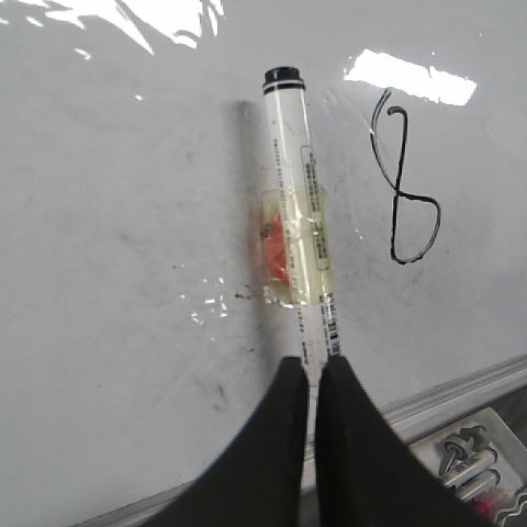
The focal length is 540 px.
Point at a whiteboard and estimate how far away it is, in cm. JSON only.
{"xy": [124, 348], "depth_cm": 17.0}
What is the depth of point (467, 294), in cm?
31.8
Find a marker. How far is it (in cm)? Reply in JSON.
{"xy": [310, 271], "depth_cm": 19.3}
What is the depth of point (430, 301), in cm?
29.1
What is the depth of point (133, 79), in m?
0.176
